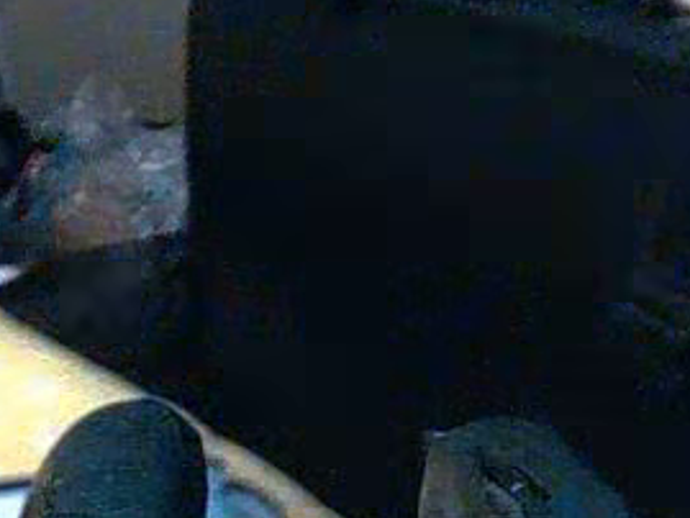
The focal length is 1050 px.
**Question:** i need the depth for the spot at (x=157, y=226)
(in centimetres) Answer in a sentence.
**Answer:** The spot at (x=157, y=226) appears at a camera distance of 111.2cm.

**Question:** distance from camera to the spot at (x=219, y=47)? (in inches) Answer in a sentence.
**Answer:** In this image, the depth of the spot at (x=219, y=47) is roughly 34.9in.

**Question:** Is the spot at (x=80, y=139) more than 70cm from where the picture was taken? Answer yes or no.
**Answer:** yes

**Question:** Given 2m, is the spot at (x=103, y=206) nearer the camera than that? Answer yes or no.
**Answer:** yes

